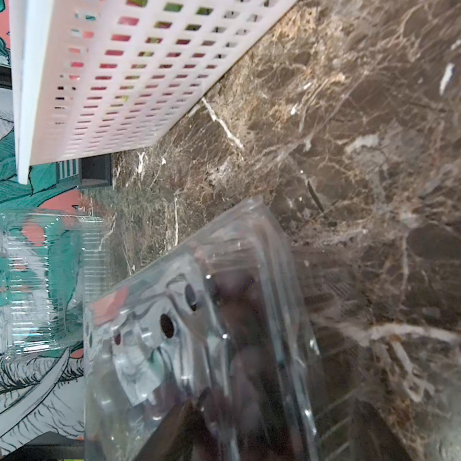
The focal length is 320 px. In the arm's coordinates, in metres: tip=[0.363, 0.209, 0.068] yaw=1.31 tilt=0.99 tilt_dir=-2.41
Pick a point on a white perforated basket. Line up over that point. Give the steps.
White perforated basket: pixel (146, 14)
Going straight down, the gripper lands at: (270, 417)
Offset right in the image ~ -0.048 m
Offset up in the image ~ 0.126 m
Image right, in the arm's axes = (cos(yaw), sin(yaw)) = (cos(1.31), sin(1.31)) = (0.258, 0.966)
Image up, in the arm's axes = (-sin(yaw), cos(yaw)) = (-0.966, 0.258)
Move = offset right * image right + offset up * image up = -0.048 * (0.258, 0.966) + 0.126 * (-0.966, 0.258) = (-0.134, -0.014) m
Goal = tip + move = (0.363, 0.209) + (-0.134, -0.014) = (0.229, 0.195) m
Length of the move = sqrt((-0.134)**2 + (-0.014)**2) = 0.135 m
Lined up to begin with (within 0.02 m)? 0.135 >= 0.02, so no
